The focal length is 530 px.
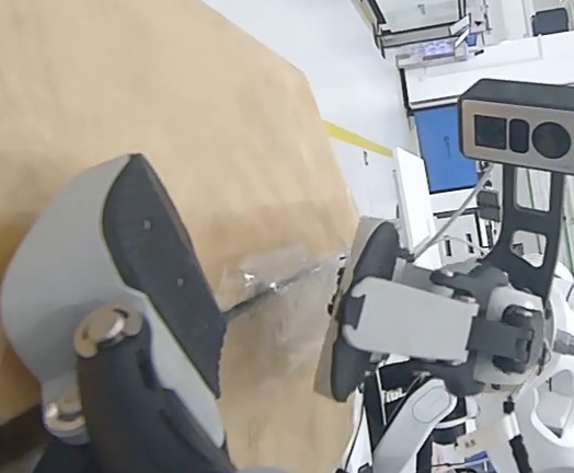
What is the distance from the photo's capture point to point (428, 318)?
0.534ft

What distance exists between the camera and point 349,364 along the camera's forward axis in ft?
0.539

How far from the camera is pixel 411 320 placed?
0.160 m

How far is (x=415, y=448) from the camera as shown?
1971 mm

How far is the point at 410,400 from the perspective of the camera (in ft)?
6.505

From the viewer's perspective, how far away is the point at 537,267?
0.848 ft

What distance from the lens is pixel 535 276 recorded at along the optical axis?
0.256m

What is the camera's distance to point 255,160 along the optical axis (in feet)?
0.794

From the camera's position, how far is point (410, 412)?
1.972 metres
